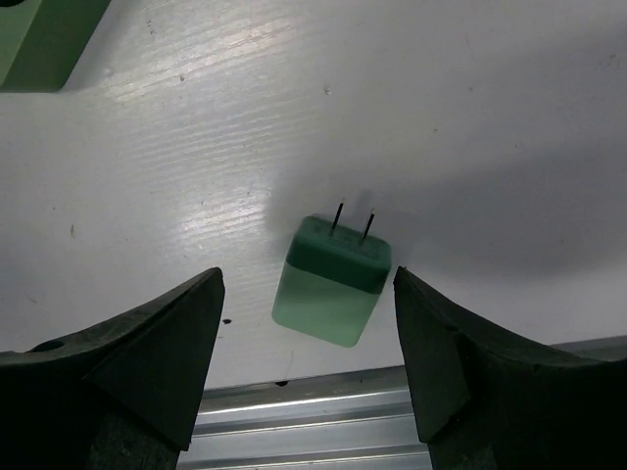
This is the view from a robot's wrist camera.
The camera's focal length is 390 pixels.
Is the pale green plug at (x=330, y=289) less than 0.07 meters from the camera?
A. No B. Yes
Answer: A.
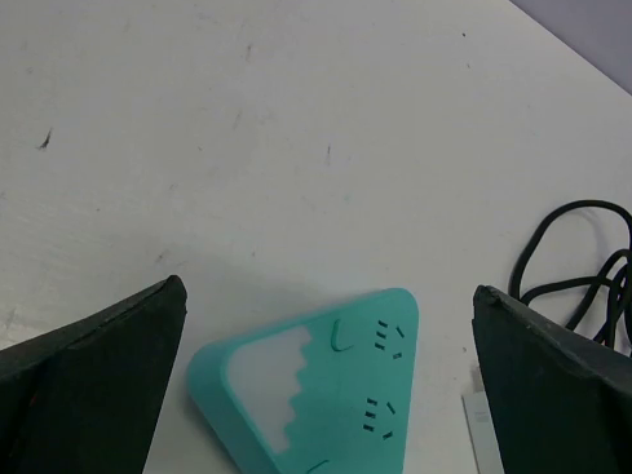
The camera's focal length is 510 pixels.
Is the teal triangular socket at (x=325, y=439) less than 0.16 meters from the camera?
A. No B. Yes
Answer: A.
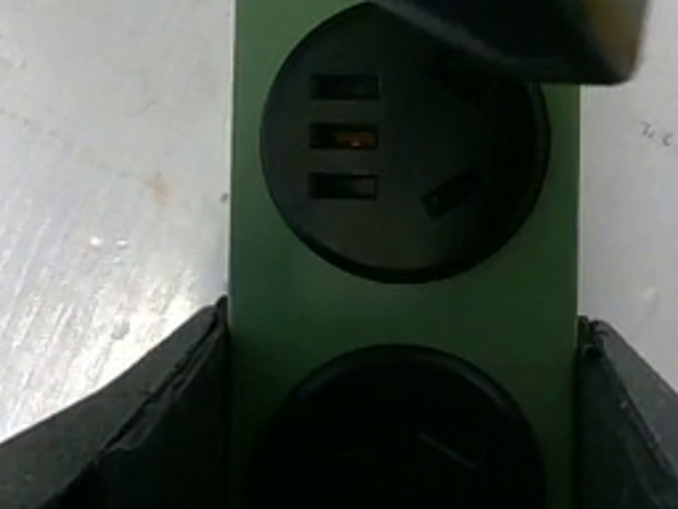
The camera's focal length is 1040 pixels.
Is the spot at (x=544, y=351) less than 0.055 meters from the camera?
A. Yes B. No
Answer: B.
